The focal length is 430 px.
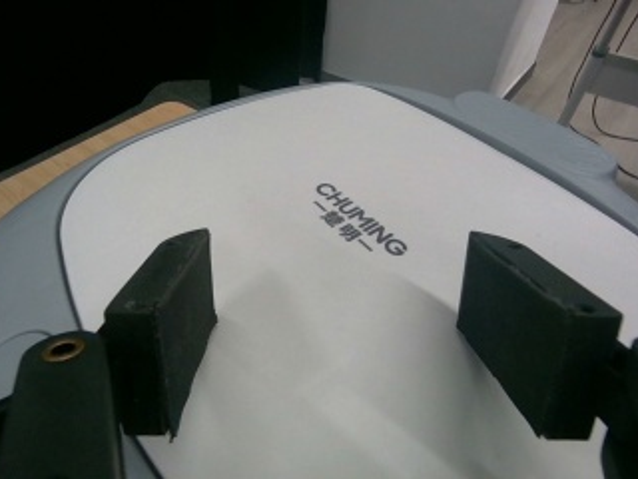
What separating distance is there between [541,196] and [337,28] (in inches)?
71.75

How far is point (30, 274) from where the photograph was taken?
115 mm

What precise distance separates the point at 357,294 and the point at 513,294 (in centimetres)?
4.2

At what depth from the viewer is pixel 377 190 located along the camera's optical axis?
0.141 metres

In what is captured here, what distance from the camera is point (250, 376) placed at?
0.306 feet

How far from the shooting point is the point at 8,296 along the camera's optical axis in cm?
11.0

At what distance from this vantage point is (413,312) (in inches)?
4.26

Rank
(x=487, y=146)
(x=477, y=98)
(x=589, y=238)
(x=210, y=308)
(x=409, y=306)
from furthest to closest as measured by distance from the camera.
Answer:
(x=477, y=98), (x=487, y=146), (x=589, y=238), (x=409, y=306), (x=210, y=308)

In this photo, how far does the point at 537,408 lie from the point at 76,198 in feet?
0.445

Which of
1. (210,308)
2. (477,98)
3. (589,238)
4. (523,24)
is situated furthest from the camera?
(523,24)

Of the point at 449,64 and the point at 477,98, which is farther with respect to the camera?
the point at 449,64

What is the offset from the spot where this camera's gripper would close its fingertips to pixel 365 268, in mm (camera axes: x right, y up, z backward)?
(9, -1, -4)

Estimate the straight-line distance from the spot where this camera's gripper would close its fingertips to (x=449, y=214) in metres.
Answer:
0.045

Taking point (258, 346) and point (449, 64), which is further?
point (449, 64)

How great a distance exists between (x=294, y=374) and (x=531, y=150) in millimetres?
125

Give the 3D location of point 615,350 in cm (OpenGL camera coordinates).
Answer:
(4.3, -1.6, -6.5)

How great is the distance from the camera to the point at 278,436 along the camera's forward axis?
87mm

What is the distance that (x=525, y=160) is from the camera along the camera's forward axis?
16.1 cm

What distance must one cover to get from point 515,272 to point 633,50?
3091 millimetres

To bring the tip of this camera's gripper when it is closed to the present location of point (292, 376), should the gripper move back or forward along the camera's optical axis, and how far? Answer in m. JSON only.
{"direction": "back", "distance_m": 0.017}

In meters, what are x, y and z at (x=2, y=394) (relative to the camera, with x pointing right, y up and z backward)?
(-0.069, -0.034, -0.092)

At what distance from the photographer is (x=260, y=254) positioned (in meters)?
0.119

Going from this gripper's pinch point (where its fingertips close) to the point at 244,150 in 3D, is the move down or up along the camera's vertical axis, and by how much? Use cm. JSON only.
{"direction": "up", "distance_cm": 3.8}

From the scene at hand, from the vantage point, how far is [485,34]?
5.001ft

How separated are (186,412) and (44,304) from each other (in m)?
0.053

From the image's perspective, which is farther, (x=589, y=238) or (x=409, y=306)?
(x=589, y=238)

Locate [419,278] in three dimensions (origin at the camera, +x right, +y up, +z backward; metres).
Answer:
(0.027, -0.010, -0.116)
